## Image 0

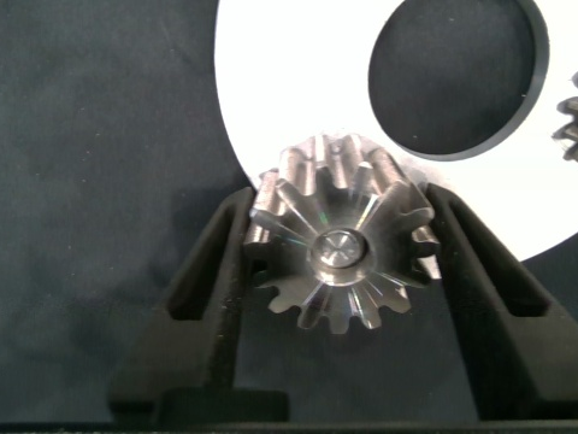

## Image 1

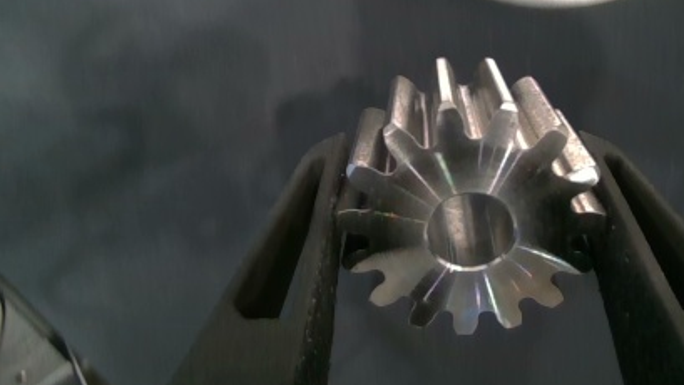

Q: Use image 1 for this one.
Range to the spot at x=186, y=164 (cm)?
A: Roughly 21.6 centimeters.
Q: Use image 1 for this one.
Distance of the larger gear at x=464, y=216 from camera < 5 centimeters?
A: No.
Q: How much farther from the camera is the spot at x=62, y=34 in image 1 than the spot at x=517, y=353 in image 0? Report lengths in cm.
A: 13.5 centimeters.
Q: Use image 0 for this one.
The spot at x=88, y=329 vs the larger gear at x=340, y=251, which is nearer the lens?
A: The larger gear at x=340, y=251.
